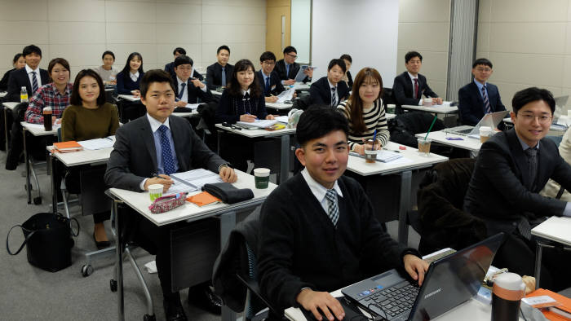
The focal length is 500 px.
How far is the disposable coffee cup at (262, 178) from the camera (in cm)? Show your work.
Endpoints: (261, 167), (261, 189)
Real span ≈ 12.3 cm
Span in pixels = 189 − 167 = 22 px
Distance = focal length × real span ÷ span in pixels = 500 × 12.3 ÷ 22 = 279.5 cm
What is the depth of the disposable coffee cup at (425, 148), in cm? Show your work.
Endpoints: (424, 139), (424, 156)
Real span ≈ 13.0 cm
Span in pixels = 156 − 139 = 17 px
Distance = focal length × real span ÷ span in pixels = 500 × 13.0 ÷ 17 = 382.4 cm
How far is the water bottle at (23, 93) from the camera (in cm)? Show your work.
Endpoints: (23, 86), (24, 102)
Real span ≈ 20.5 cm
Span in pixels = √((24 − 23)² + (102 − 86)²) = 16 px
Distance = focal length × real span ÷ span in pixels = 500 × 20.5 ÷ 16 = 640.6 cm
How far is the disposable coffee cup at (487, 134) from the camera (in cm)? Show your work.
Endpoints: (482, 126), (482, 143)
Real span ≈ 15.0 cm
Span in pixels = 143 − 126 = 17 px
Distance = focal length × real span ÷ span in pixels = 500 × 15.0 ÷ 17 = 441.2 cm
